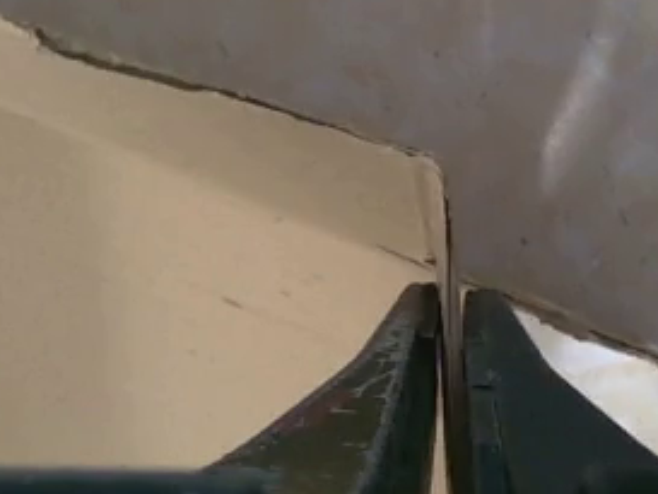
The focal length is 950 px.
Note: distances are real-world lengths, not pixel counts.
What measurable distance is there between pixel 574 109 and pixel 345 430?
24.6 centimetres

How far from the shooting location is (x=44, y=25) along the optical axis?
38.4cm

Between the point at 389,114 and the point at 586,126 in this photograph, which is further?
the point at 389,114

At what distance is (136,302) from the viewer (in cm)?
41.7

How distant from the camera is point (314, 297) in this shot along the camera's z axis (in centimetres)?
37.2

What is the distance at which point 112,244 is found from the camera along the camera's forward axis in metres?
0.41

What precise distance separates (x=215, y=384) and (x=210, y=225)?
0.07 meters

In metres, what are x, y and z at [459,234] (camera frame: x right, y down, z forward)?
(0.049, -0.005, 0.353)

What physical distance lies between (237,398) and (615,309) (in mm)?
165

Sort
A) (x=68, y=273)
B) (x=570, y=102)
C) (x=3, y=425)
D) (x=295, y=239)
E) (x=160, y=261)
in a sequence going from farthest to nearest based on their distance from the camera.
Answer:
(x=3, y=425) → (x=68, y=273) → (x=160, y=261) → (x=295, y=239) → (x=570, y=102)

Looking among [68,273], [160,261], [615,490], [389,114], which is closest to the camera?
[615,490]

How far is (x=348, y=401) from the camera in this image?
0.307 feet

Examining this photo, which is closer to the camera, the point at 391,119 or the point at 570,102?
the point at 570,102

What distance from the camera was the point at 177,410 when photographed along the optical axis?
0.43 metres

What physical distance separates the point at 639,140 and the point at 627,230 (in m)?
0.04

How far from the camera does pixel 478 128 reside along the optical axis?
1.078ft

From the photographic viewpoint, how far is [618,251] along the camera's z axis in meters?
0.33

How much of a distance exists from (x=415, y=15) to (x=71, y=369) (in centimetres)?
24.2

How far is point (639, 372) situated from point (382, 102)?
140 millimetres

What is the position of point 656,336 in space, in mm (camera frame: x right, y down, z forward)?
(121, 33, 339)

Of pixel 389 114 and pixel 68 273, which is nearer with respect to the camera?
pixel 389 114

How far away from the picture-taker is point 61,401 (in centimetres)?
46.9

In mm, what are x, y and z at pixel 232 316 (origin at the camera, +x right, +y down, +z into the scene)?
(-38, 28, 395)
